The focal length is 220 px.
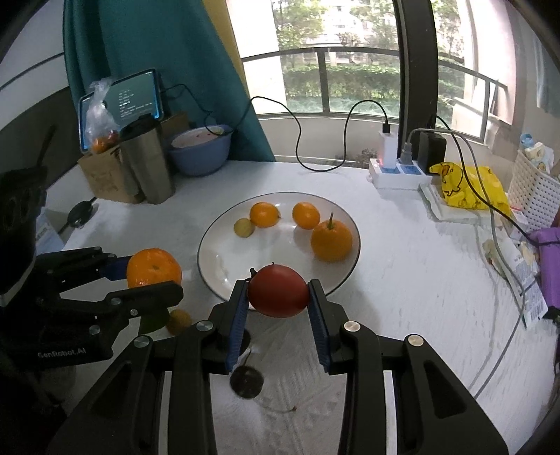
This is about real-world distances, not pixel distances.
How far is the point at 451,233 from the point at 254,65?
2.065 meters

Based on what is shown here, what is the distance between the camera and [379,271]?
211mm

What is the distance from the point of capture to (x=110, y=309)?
87 mm

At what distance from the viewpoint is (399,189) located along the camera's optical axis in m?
0.320

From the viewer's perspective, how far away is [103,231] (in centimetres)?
34.1

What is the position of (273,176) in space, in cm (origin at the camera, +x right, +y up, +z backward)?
(-0.7, 9.8, -40.3)

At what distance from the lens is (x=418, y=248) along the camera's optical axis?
8.72 inches

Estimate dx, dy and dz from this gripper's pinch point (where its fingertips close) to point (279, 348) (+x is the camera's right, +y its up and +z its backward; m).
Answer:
(0.001, -0.069, -0.038)

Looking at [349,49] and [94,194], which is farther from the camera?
[349,49]

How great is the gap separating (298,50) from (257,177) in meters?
1.696

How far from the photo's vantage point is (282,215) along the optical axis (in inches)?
11.48

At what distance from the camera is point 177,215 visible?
344 millimetres

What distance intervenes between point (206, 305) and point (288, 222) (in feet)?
0.485

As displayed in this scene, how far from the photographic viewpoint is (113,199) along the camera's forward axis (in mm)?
429

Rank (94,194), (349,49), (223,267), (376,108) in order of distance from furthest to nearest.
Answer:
(376,108)
(349,49)
(94,194)
(223,267)

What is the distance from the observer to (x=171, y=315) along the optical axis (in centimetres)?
17.9

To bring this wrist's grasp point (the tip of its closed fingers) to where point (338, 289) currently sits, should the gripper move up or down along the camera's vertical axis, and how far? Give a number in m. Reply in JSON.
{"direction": "down", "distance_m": 0.025}

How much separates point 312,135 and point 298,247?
1749 millimetres

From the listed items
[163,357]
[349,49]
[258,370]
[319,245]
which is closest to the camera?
[163,357]

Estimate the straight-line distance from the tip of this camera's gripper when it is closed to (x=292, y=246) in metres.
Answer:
0.126

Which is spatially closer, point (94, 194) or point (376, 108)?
point (94, 194)

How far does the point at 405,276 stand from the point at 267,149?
0.364 m

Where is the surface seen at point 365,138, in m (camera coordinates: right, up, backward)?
(0.734, 0.751, -1.578)

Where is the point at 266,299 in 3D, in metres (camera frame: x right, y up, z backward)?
(-0.005, -0.037, -0.108)

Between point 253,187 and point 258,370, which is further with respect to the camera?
point 253,187

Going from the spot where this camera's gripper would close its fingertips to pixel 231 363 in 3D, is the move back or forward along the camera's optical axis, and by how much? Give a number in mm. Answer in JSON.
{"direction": "back", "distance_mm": 61}

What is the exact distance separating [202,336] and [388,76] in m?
1.961
